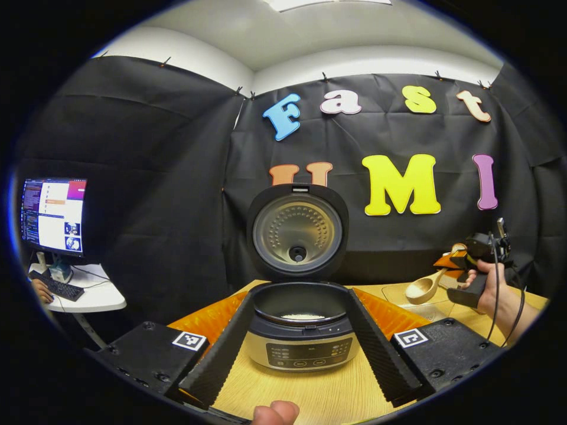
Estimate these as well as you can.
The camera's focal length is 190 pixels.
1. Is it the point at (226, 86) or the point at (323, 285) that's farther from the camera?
The point at (226, 86).
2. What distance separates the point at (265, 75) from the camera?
~1318 millimeters.
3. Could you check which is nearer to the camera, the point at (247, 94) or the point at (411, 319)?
The point at (411, 319).
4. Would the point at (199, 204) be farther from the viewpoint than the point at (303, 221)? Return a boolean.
True
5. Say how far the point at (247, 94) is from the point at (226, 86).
~186 millimeters.
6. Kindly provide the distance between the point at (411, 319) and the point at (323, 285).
~314 millimeters.
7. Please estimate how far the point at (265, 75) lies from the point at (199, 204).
~1516 millimeters.
